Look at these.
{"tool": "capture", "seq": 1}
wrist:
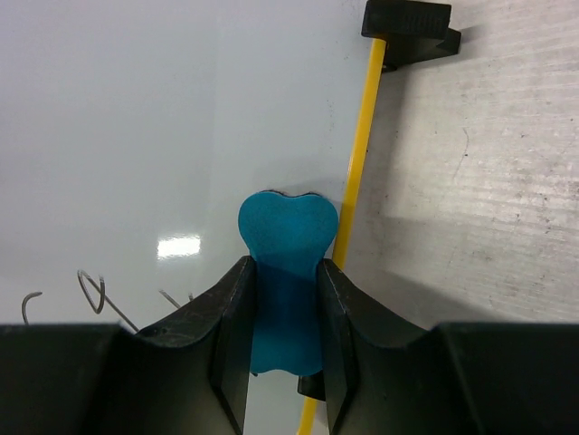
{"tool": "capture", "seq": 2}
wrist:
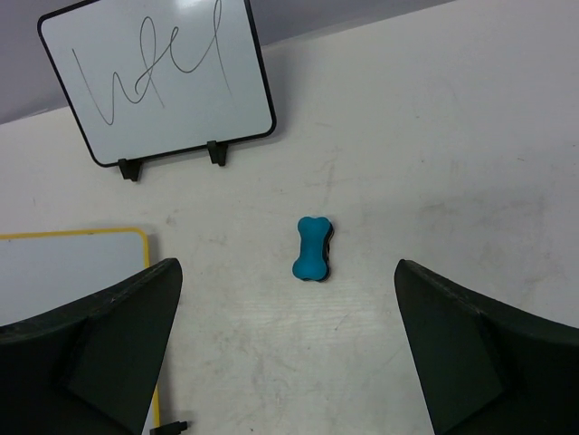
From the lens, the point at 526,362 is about 6.6 cm away.
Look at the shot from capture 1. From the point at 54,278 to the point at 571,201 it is 23.5 cm.
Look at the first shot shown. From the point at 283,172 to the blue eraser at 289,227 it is 4.4 cm.
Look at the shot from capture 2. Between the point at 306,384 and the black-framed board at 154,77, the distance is 42.2 cm.
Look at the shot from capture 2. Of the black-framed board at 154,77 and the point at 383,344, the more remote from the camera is the black-framed board at 154,77.
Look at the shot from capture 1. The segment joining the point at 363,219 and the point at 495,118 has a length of 7.1 cm.
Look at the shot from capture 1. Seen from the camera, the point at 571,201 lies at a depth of 11.1 cm.
